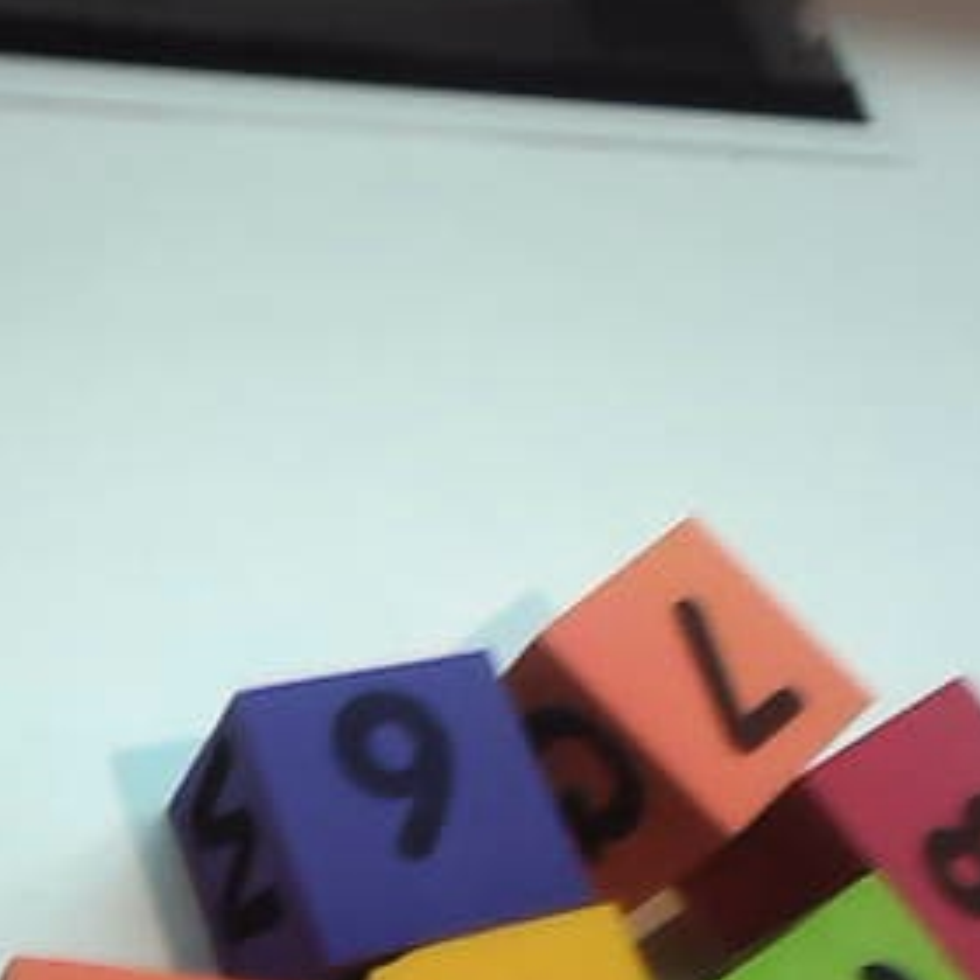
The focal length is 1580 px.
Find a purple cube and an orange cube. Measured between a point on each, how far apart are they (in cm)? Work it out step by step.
Purple cube: at (362, 817), depth: about 26.4 cm
Orange cube: at (680, 698), depth: about 29.6 cm
Offset across the image: about 6.4 cm
Depth offset = 29.6 - 26.4 = 3.2 cm
Distance = sqrt(offset across the image^2 + depth offset^2) = sqrt(6.4^2 + 3.2^2) = 7.2 cm
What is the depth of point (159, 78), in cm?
41.0
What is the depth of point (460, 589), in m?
0.359
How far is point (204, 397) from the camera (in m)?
0.363
